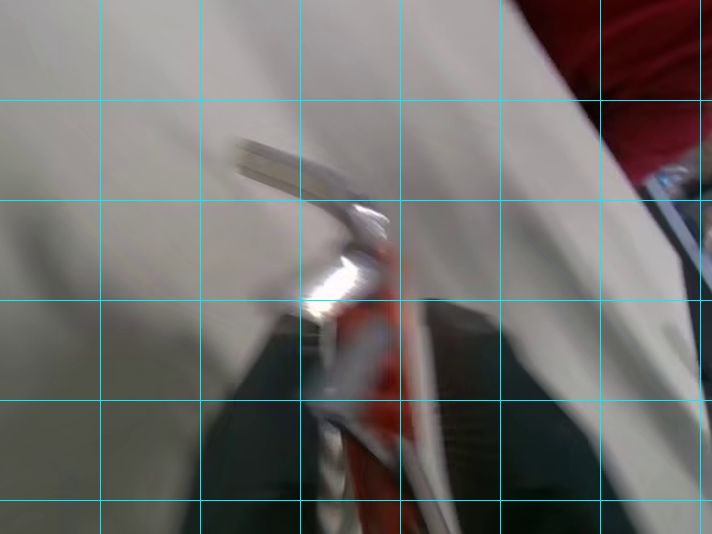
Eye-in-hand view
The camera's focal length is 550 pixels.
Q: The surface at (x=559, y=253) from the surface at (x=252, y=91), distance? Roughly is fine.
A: 22 cm
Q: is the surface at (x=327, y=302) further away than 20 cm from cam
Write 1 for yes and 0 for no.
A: 0
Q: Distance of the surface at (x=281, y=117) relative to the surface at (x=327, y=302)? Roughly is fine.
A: 10 cm
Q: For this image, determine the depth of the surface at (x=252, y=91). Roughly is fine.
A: 16 cm
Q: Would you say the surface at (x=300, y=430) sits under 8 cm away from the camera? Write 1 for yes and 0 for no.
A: 1
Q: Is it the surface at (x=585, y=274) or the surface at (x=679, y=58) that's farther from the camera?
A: the surface at (x=679, y=58)
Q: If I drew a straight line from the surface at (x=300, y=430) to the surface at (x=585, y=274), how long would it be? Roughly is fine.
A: 31 cm
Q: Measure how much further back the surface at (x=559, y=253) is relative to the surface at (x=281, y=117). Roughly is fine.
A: 15 cm
